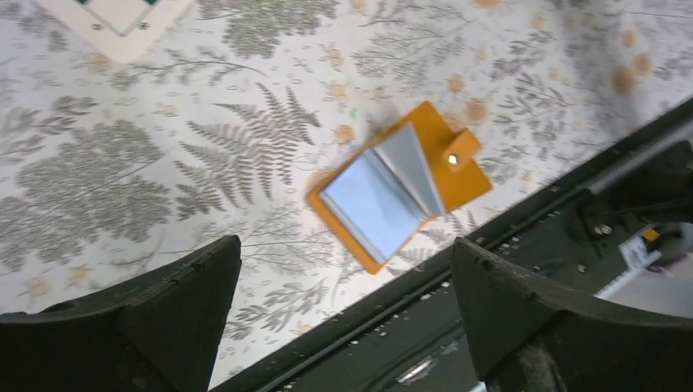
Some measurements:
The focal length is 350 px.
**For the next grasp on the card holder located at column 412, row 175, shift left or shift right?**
The answer is right.

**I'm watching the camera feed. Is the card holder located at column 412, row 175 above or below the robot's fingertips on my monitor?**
In the camera image, the card holder located at column 412, row 175 is above the robot's fingertips.

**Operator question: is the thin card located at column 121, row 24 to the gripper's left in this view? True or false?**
true

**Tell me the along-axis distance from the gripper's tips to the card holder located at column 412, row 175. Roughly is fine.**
The card holder located at column 412, row 175: 15 centimetres.

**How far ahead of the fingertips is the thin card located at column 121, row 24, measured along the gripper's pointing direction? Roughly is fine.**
23 centimetres forward.

